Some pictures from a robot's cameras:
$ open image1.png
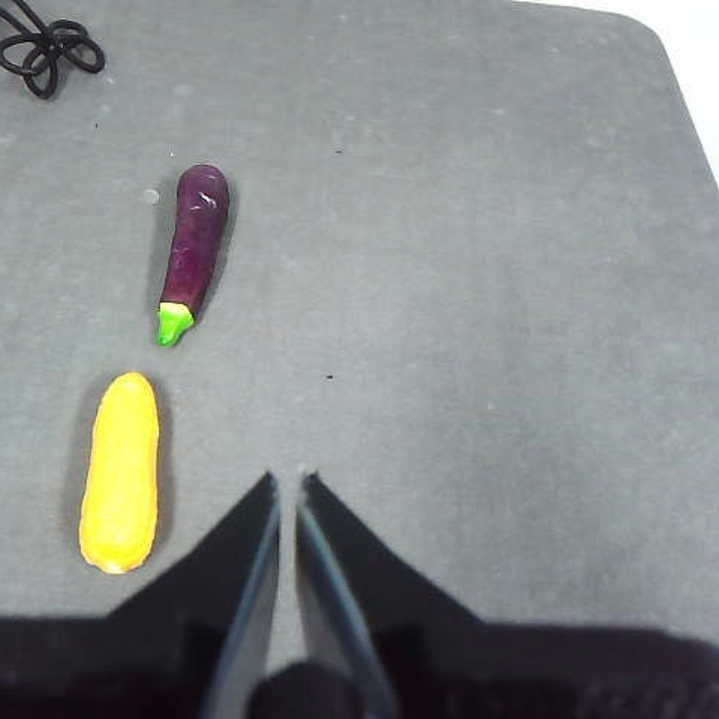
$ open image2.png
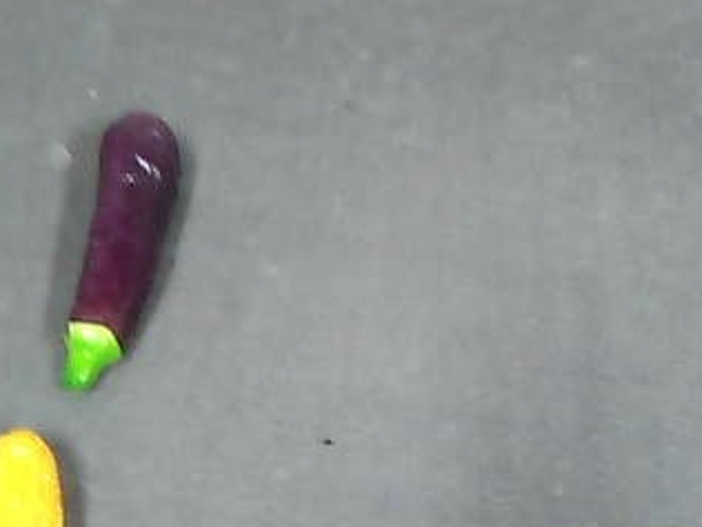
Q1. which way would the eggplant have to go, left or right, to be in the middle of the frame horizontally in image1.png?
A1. right

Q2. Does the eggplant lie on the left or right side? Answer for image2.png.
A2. left

